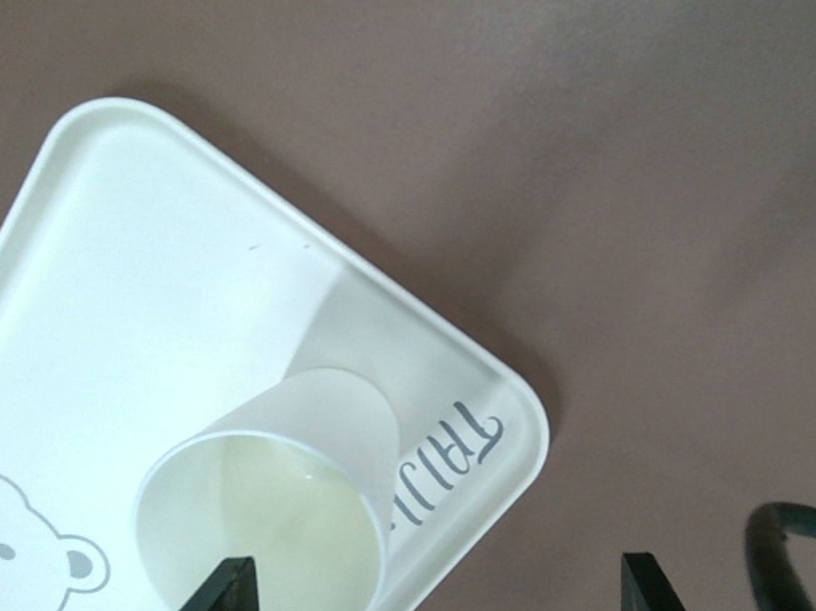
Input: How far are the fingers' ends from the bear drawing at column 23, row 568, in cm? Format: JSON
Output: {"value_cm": 24.5}
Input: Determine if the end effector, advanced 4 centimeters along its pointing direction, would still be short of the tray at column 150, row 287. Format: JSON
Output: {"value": true}
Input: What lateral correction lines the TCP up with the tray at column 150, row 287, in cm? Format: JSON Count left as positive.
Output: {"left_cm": 11.9}
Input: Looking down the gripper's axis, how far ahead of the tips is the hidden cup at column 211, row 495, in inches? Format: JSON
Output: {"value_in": 1.7}
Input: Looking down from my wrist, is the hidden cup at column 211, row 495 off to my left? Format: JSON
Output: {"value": true}
